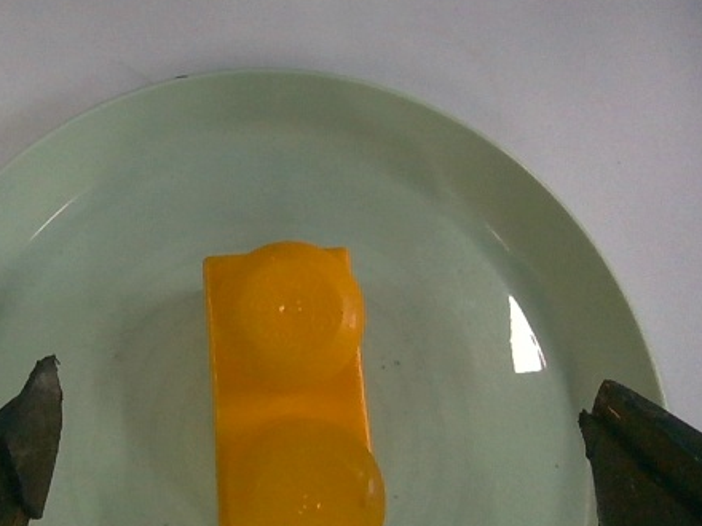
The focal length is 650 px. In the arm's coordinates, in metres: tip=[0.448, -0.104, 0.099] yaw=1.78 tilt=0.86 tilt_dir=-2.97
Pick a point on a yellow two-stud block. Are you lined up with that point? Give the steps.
Yellow two-stud block: pixel (294, 408)
Spot straight below the gripper: (315, 420)
Gap right in the picture: about -0.004 m
Gap up in the picture: about 0.002 m
Picture right, in the arm's axes = (cos(yaw), sin(yaw)) = (cos(1.78), sin(1.78)) = (-0.208, 0.978)
Picture up, in the arm's axes = (-sin(yaw), cos(yaw)) = (-0.978, -0.208)
Move = gap right * picture right + gap up * picture up = -0.004 * (-0.208, 0.978) + 0.002 * (-0.978, -0.208) = (-0.001, -0.004) m
Target = tip + move = (0.448, -0.104) + (-0.001, -0.004) = (0.447, -0.108) m
Length of the move = sqrt((-0.001)^2 + (-0.004)^2) = 0.004 m
Lined up (within 0.02 m)? 0.004 < 0.02, so yes
